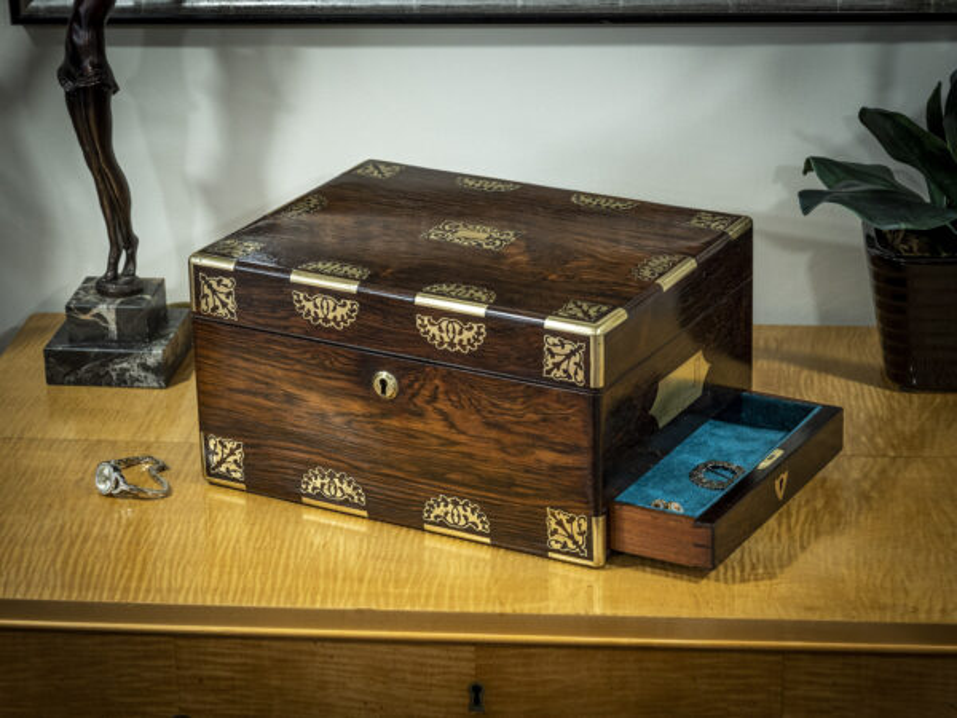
**Question:** What's the spatial distance between the wooden jewelry box lid seen at (477, 270) and the silver ring seen at (122, 485)? In cm, please.
**Answer:** 28

**Question:** what length is the silver ring seen at (122, 485)
In cm, please.
**Answer:** 5

